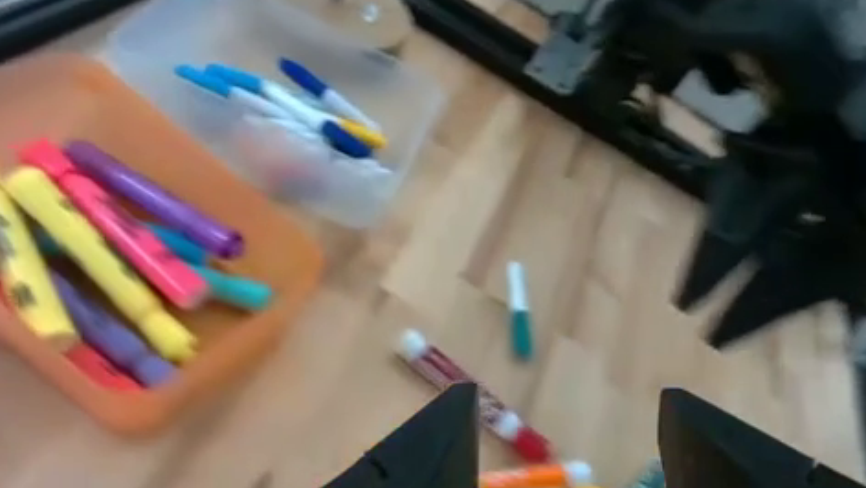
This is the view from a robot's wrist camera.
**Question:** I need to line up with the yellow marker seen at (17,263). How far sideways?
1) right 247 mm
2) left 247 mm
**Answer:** 2)

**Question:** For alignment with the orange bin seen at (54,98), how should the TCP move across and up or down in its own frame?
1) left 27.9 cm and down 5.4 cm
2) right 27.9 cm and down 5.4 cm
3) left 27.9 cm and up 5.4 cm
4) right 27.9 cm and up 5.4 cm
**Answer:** 3)

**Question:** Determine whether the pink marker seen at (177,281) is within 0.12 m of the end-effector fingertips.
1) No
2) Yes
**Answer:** 1)

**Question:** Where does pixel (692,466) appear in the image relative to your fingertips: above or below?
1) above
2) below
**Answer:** 2)

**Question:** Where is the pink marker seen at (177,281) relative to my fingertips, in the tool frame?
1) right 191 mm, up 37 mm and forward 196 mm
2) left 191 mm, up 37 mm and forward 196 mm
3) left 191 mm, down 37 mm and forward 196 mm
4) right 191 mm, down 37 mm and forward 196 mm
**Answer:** 3)

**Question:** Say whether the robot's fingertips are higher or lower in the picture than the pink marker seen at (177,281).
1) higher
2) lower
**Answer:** 2)

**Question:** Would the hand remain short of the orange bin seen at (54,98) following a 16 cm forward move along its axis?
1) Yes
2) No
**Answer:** 1)

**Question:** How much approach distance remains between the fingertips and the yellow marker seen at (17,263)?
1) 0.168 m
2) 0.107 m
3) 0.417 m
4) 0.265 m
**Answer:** 1)

